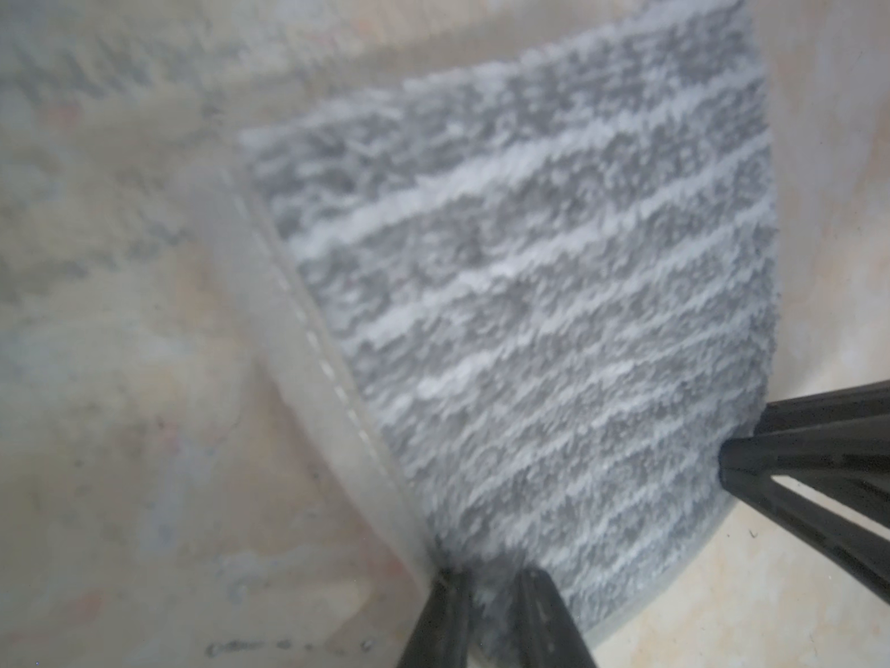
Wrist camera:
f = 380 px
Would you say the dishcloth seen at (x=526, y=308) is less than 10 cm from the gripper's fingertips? yes
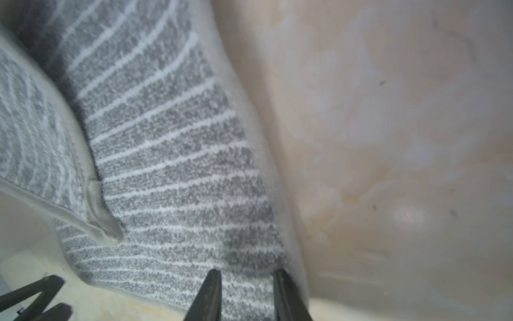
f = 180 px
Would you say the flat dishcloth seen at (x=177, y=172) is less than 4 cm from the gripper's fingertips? no
